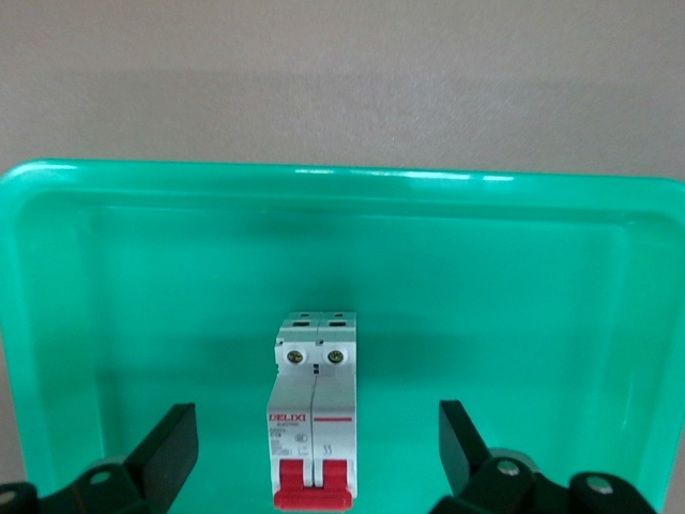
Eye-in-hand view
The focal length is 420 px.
<question>Which is nearer to us in this shot, the tray at (558,278) or the breaker at (315,418)?
[A] the tray
[B] the breaker</question>
<answer>B</answer>
<question>Can you tell how far point (17,398) is from the camera?
[A] 8.1 in
[B] 13.3 in</question>
<answer>A</answer>
<question>Tell me how far it is between the breaker at (315,418) and the tray at (558,278).
[A] 2.7 in
[B] 5.6 in</question>
<answer>B</answer>
<question>What distance separates point (430,245) from the camera?
[A] 12.5 in
[B] 8.3 in
[C] 3.7 in
[D] 5.5 in</question>
<answer>B</answer>
<question>point (80,141) further than 4.6 in from cam
[A] Yes
[B] No</question>
<answer>A</answer>
<question>Tell me how far it is between point (80,141) and point (478,444).
[A] 14.5 in
[B] 8.6 in</question>
<answer>B</answer>
<question>In this image, which is closer: point (478,444) or point (313,311)?
[A] point (478,444)
[B] point (313,311)</question>
<answer>A</answer>
